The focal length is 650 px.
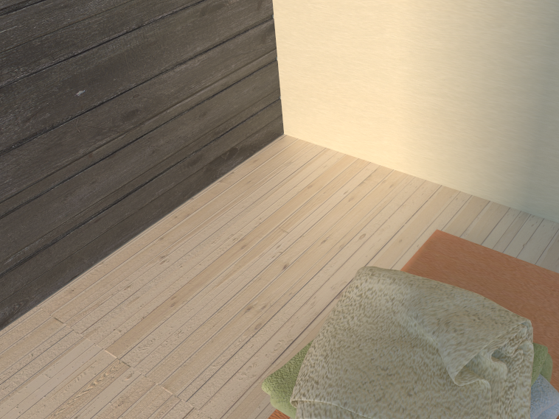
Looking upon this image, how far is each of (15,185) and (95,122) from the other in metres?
0.22

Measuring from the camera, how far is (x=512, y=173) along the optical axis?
5.28 feet

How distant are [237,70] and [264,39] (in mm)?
130

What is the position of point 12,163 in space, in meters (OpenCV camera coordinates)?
(-0.54, -0.09, 1.35)

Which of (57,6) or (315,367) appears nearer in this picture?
(315,367)

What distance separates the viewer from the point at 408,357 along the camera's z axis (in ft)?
3.59

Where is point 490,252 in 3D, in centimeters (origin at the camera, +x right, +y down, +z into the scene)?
(50, 10, 153)

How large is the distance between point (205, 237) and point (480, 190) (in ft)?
2.38

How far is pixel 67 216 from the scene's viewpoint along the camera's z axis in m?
1.50

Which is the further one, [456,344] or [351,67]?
[351,67]

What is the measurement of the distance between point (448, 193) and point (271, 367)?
0.73m

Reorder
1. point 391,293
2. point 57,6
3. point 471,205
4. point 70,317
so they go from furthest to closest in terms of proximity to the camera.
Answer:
point 471,205 → point 70,317 → point 57,6 → point 391,293

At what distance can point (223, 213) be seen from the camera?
175 centimetres

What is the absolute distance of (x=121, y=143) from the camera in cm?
155

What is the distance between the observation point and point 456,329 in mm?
1061

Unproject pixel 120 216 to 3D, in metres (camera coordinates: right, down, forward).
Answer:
(-0.39, 0.02, 1.63)

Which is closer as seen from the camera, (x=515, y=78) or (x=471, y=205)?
(x=515, y=78)

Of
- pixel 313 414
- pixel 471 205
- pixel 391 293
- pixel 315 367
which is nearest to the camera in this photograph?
pixel 313 414

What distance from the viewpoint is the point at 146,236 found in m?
1.69

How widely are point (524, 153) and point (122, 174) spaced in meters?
0.97

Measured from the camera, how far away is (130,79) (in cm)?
152

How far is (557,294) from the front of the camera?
1397 millimetres

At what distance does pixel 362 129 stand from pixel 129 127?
0.66 meters
